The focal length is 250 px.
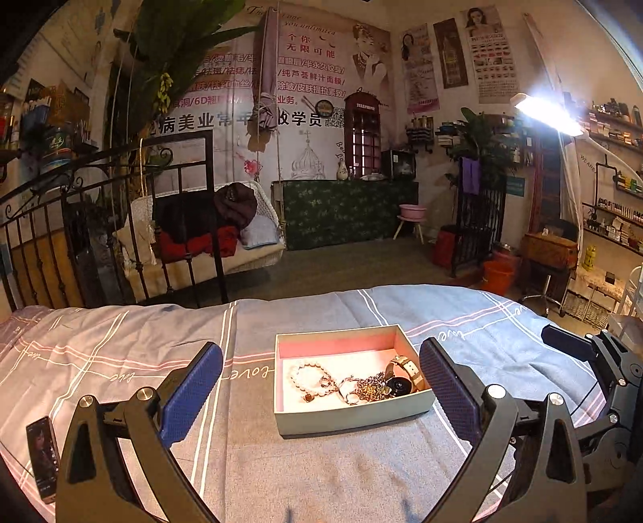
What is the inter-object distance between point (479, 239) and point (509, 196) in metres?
0.683

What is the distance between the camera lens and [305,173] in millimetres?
2836

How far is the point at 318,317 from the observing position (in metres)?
0.505

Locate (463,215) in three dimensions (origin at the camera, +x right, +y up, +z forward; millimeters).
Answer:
(1242, 481, 1855)

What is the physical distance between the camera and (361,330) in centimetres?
38.1

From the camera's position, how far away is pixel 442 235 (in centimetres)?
206.6

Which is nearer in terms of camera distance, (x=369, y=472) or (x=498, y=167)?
(x=369, y=472)

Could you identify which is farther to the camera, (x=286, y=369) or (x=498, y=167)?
(x=498, y=167)

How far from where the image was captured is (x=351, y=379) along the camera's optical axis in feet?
1.108

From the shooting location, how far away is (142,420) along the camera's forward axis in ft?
0.163

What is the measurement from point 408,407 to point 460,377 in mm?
228

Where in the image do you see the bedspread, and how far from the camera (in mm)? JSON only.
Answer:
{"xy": [281, 475], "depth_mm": 193}

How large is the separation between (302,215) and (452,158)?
6.428 ft

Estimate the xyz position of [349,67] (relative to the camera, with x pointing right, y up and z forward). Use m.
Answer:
(0.399, 2.833, 2.553)

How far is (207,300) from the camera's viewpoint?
1582mm

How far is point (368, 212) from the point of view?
2.872 m

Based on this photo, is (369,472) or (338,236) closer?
(369,472)

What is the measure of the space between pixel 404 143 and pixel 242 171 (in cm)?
229.4
